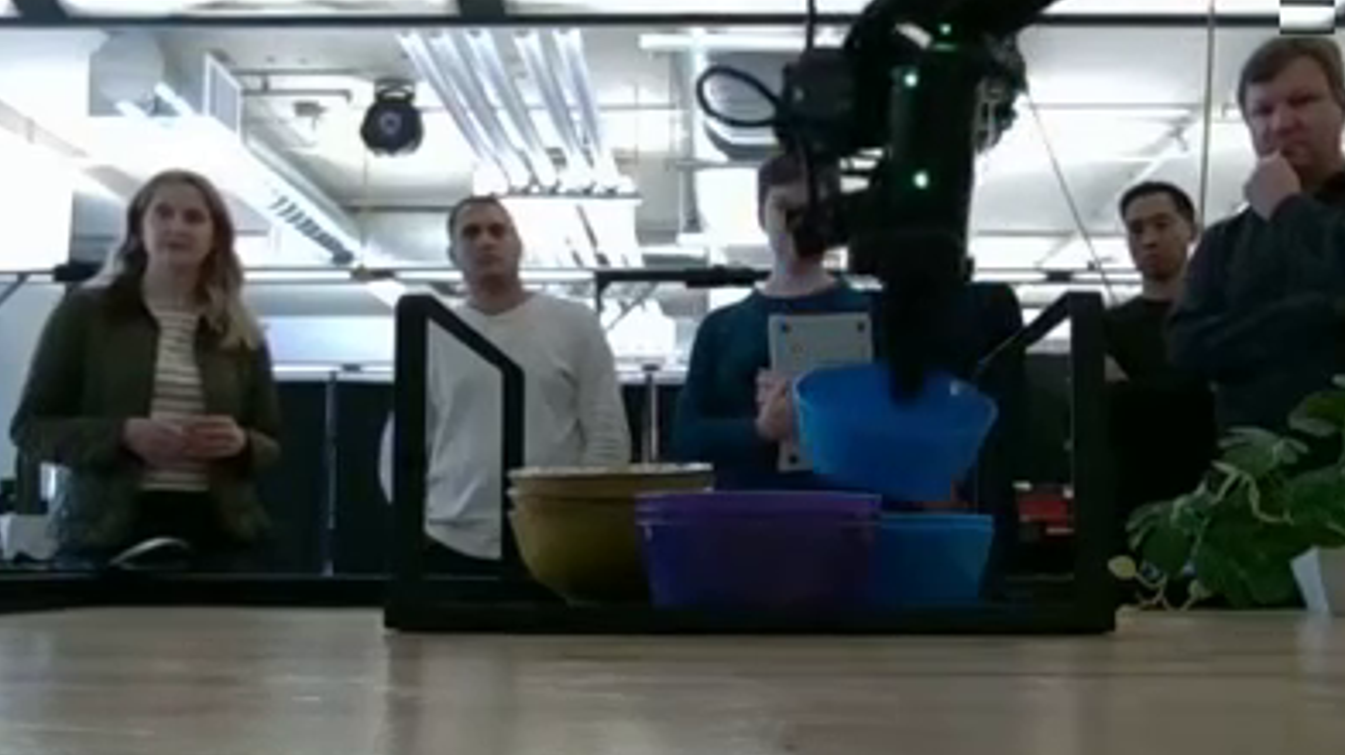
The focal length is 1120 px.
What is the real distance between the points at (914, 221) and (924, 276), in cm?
7.5
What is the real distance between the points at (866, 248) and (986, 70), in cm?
14.0
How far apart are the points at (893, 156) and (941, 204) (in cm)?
4.1
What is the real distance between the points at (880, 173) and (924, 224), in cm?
4.2
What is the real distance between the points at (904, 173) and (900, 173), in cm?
0.2
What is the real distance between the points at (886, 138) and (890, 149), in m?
0.008
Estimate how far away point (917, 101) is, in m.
0.67
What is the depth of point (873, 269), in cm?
61.7
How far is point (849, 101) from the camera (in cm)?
69.8
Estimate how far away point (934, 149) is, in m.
0.67
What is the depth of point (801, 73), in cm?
73.2
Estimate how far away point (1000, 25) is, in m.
0.68
